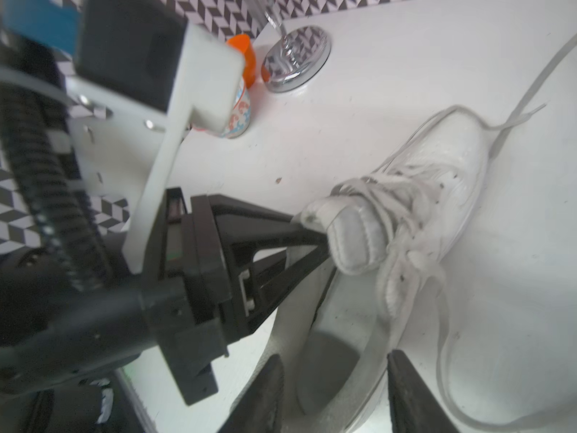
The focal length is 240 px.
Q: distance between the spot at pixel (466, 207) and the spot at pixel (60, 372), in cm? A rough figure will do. 25 cm.
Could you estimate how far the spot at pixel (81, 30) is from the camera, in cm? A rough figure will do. 8 cm.
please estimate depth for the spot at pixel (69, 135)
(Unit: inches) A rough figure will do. 4 in.
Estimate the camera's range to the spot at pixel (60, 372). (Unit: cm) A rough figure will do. 11 cm.
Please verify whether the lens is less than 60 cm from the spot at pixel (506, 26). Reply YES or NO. YES.
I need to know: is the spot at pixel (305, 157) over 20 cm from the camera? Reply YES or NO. YES.
